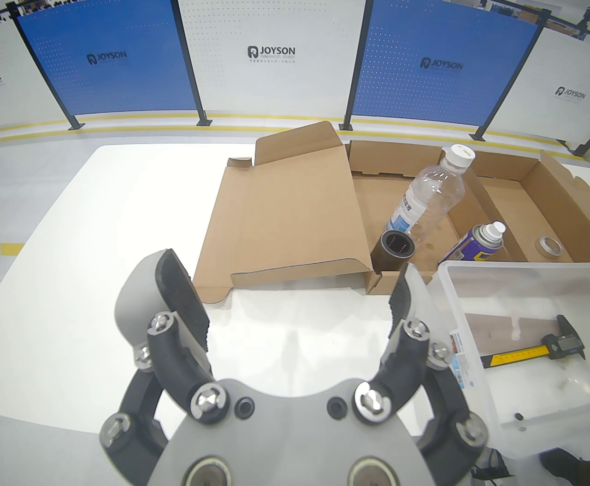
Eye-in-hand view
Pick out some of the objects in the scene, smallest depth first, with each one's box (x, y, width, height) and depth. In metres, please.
clear plastic bottle: [386, 144, 89, 100]; 0.286 m
blue spray can: [439, 221, 67, 43]; 0.288 m
black cylinder: [371, 230, 44, 43]; 0.331 m
brown cardboard box: [194, 122, 396, 181]; 0.389 m
blue partition panel: [353, 0, 183, 125]; 1.779 m
blue partition panel: [19, 0, 177, 115]; 1.799 m
white partition panel: [179, 0, 186, 117]; 1.846 m

